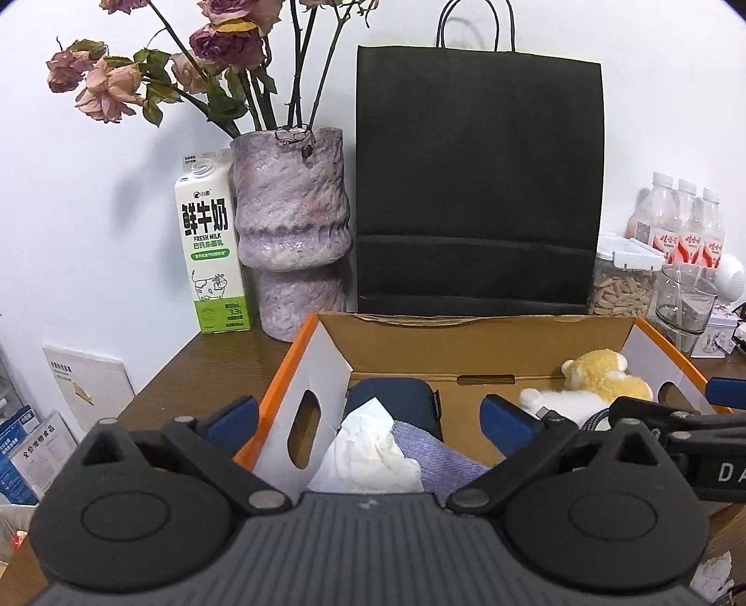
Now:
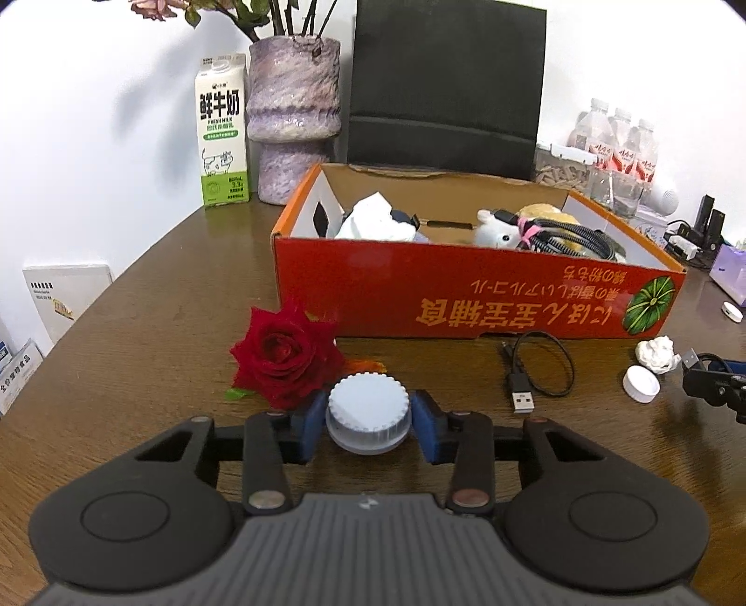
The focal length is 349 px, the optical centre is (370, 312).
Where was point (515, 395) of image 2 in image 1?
out of view
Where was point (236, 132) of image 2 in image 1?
[226, 251]
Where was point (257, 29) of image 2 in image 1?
[236, 121]
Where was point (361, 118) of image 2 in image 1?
[371, 238]
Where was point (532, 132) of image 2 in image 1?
[591, 238]
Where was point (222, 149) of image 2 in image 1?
[213, 271]
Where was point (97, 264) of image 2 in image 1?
[112, 359]
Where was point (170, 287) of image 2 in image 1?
hidden
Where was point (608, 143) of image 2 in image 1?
[673, 230]
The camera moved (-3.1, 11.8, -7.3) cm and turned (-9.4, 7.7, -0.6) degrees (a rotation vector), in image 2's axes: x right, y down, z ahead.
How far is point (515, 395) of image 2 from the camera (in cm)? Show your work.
In image 1: out of view, so can't triangulate
Estimated depth ~ 18.4 cm
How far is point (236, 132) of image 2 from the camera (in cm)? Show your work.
In image 1: (226, 251)
Lens distortion: too large to triangulate
Estimated depth ~ 41.8 cm
